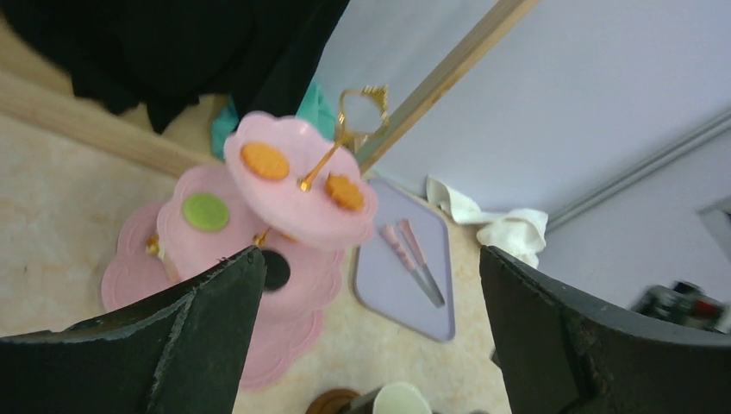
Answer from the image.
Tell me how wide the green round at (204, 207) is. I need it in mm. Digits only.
44
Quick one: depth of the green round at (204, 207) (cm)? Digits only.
38
